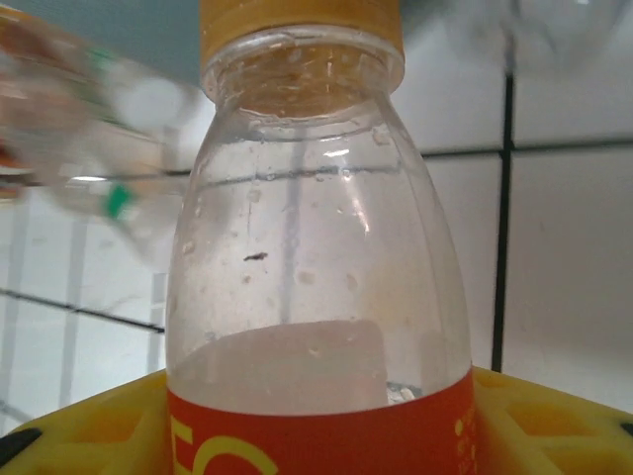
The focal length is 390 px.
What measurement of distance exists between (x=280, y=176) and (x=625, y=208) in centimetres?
13.1

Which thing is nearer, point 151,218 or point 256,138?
point 256,138

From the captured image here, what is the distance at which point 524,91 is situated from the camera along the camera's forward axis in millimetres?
150

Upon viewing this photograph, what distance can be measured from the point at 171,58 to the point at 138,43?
0.014 metres

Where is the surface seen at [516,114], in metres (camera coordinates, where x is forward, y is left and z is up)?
(0.151, -0.078, 0.050)

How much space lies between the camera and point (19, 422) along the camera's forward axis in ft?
1.090

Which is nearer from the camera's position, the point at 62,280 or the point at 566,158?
the point at 566,158

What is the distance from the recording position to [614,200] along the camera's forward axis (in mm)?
134

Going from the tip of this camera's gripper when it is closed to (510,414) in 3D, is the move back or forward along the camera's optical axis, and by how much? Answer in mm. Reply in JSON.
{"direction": "back", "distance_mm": 26}

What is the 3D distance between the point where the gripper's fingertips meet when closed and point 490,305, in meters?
0.089

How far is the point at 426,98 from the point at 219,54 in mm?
123

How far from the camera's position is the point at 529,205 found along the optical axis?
147mm

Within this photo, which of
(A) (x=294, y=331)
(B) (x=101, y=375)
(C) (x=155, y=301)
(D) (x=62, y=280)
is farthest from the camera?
(D) (x=62, y=280)

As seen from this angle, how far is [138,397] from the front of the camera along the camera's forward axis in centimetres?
7.3

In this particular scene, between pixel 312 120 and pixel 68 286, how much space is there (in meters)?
0.312

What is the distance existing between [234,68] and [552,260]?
0.428 feet

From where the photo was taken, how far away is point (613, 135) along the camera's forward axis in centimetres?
13.5

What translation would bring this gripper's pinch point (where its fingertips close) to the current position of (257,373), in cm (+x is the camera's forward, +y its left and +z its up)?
(-3.8, 1.0, 1.6)

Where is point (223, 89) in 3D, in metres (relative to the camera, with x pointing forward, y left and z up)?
(0.072, 0.017, 0.028)

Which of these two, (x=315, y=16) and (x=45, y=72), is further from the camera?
(x=45, y=72)

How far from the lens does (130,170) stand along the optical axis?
0.274 meters

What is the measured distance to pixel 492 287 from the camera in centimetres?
15.2

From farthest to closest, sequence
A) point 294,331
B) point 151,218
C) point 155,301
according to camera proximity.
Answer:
1. point 155,301
2. point 151,218
3. point 294,331

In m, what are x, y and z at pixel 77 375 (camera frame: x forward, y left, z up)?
(0.292, 0.180, -0.101)

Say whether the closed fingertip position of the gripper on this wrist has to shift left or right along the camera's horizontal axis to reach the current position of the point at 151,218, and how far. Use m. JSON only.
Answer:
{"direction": "left", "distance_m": 0.085}

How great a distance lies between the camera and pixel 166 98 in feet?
0.728

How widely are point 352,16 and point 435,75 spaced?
0.386 feet
